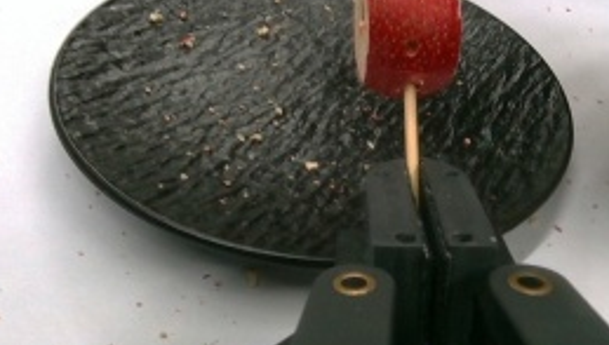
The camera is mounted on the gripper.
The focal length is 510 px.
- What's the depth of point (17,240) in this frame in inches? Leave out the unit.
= 6.8
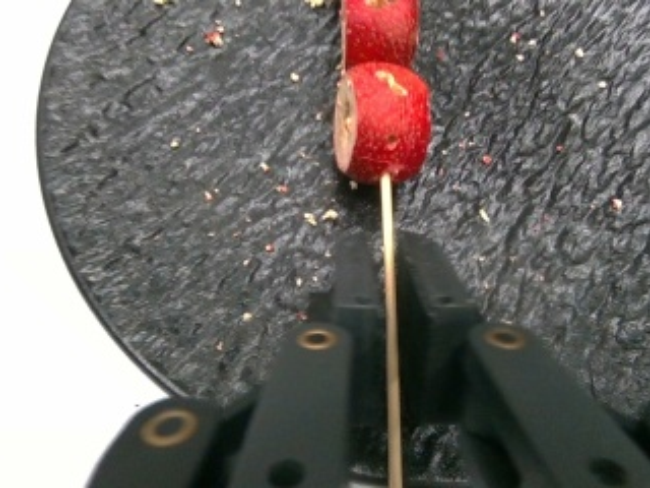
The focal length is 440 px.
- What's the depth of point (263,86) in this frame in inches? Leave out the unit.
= 5.4
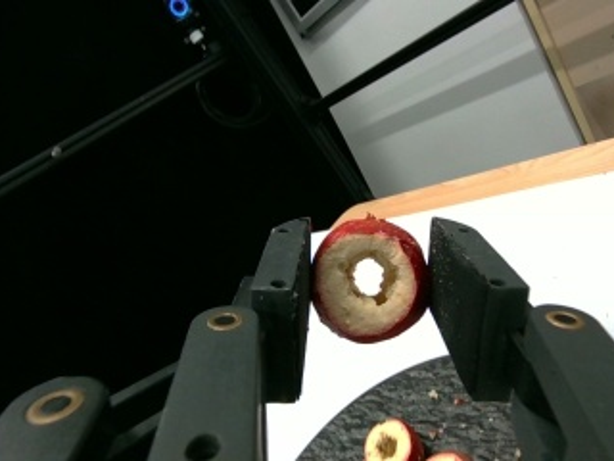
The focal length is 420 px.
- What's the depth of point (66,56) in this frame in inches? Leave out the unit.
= 47.1
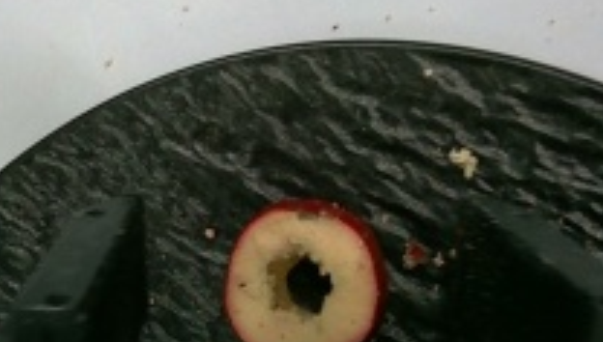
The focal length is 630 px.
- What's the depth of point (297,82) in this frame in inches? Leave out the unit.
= 4.9
